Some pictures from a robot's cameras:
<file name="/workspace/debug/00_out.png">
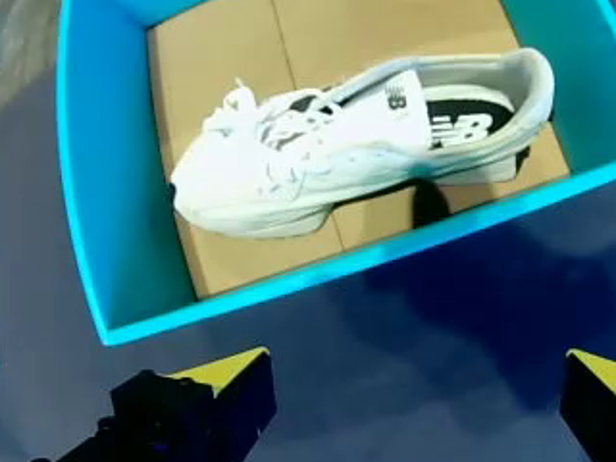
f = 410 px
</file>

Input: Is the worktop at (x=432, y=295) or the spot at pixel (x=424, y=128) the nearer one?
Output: The spot at pixel (x=424, y=128).
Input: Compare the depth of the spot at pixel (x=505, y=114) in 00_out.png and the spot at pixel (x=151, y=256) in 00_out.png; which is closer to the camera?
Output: The spot at pixel (x=505, y=114) in 00_out.png.
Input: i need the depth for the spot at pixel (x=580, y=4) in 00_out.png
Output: 0.192m.
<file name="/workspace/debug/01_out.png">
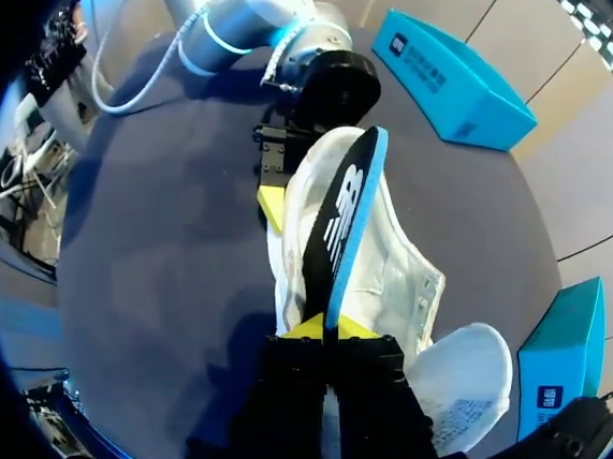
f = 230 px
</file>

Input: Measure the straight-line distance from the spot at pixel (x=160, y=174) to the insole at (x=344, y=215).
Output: 0.241m.
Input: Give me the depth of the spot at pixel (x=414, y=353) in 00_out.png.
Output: 0.330m.
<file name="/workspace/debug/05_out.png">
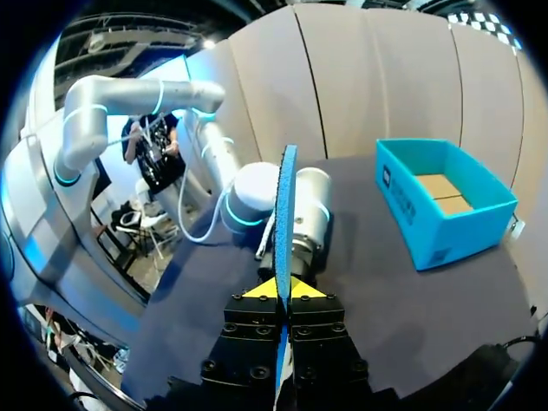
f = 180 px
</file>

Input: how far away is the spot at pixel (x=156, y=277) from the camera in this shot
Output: 1.489m.
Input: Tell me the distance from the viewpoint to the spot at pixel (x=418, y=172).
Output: 0.483m.
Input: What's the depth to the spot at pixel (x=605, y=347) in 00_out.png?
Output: 0.292m.
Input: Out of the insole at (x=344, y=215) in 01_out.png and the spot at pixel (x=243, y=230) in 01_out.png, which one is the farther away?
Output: The spot at pixel (x=243, y=230) in 01_out.png.
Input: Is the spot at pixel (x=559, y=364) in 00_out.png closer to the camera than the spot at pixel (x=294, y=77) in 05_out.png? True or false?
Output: True.
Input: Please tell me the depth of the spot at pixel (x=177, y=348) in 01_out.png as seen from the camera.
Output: 0.169m.
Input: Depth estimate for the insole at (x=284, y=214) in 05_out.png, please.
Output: 0.091m.
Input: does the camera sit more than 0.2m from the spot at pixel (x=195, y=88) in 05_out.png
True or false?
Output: True.
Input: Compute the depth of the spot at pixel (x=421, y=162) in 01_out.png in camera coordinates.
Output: 0.302m.
